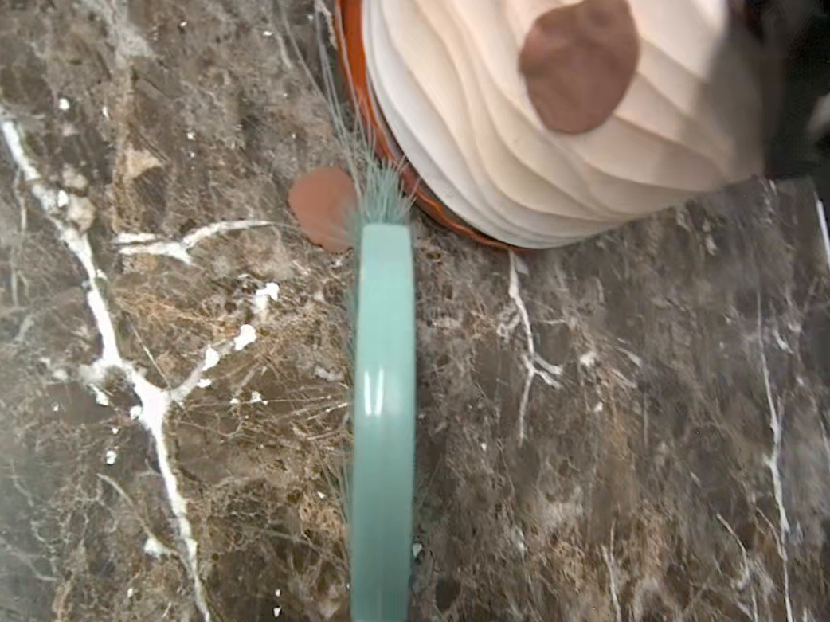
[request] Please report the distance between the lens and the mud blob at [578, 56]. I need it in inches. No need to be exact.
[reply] 7
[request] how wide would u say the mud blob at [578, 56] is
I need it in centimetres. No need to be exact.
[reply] 4
